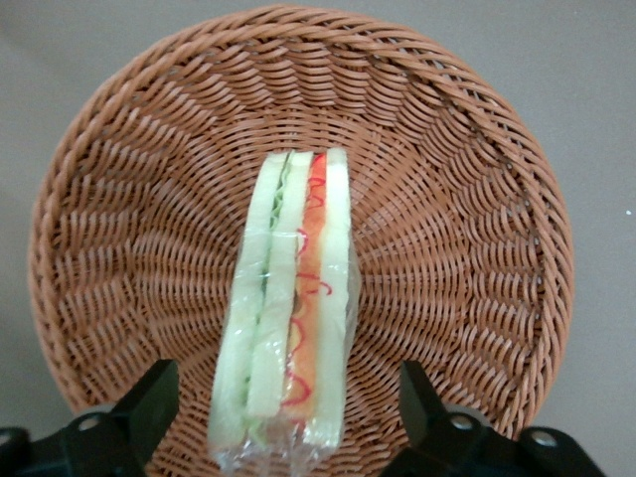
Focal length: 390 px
Question: how far the sandwich seen at x=288, y=318 from the basket seen at x=447, y=199
Answer in centimetres. Digits only.
Answer: 13.2

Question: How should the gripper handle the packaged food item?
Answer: Gently, without squeezing it.

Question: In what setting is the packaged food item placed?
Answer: It lies inside a round, brown woven basket set against a plain grey surface.

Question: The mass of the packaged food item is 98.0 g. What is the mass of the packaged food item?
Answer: 98.0 g

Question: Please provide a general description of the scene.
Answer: A sandwich in clear plastic wrapping lies in a round, brown woven basket, with pale bread and a green and orange-red filling visible. The area around the basket is plain grey. Two dark gripper fingers appear at the lower edge of the view.

Question: Could you figure out which of the basket seen at x=447, y=199 and the spot at x=304, y=424 is farther away?
Answer: basket seen at x=447, y=199

Question: Depth of the sandwich seen at x=288, y=318 from the viewer (centimetres)? Digits only.
Answer: 15.2

Question: The spot at x=301, y=318 or the spot at x=144, y=61, farther from camera?
Answer: spot at x=144, y=61

